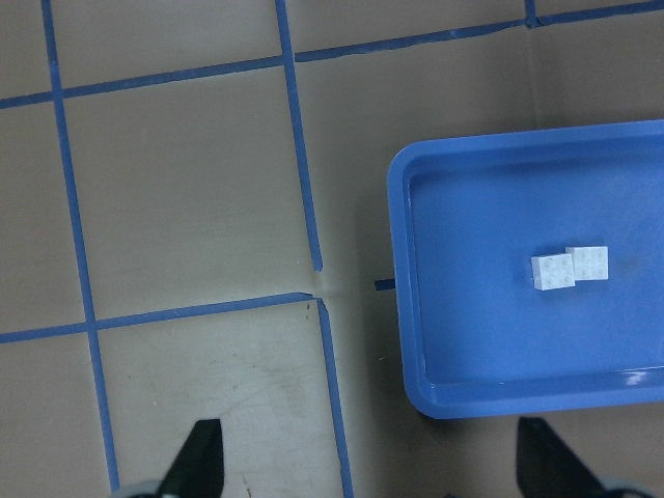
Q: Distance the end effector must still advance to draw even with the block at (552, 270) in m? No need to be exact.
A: 0.31m.
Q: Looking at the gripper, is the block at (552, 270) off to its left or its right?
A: Right.
